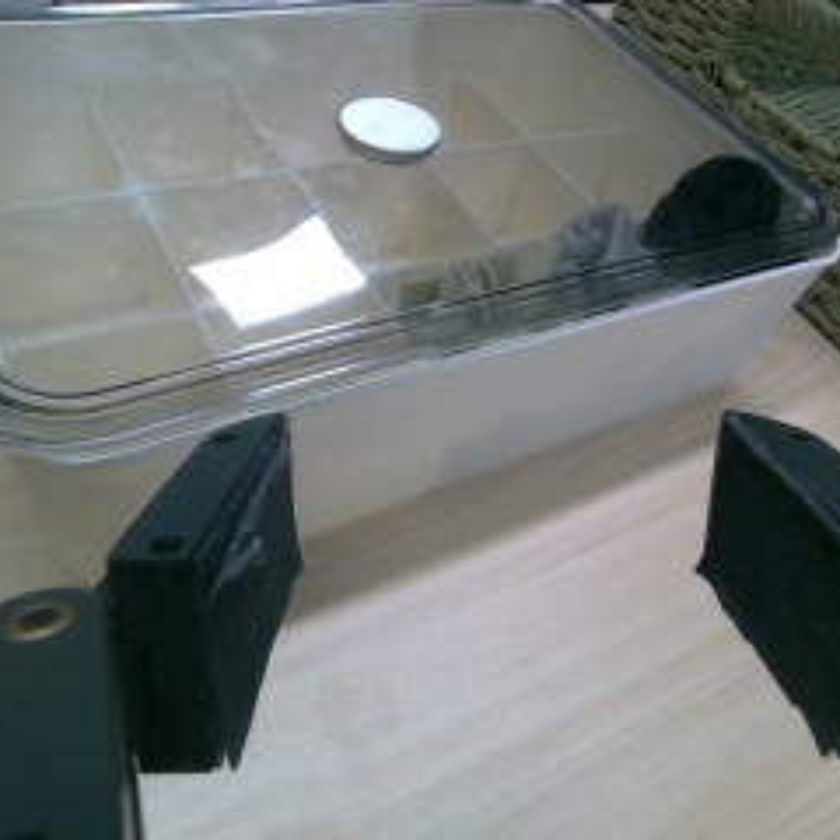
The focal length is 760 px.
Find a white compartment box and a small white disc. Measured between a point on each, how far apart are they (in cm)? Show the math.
White compartment box: pixel (176, 267), depth ≈ 24.3 cm
Small white disc: pixel (390, 131), depth ≈ 25.8 cm
Gap in the image plane ≈ 8.4 cm
Depth gap = 25.8 - 24.3 = 1.5 cm
Straight-line distance = √(gap in the image plane² + depth gap²) = √(8.4² + 1.5²) = 8.5 cm
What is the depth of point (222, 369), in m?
0.178
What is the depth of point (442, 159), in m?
0.319
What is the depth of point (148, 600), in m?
0.069
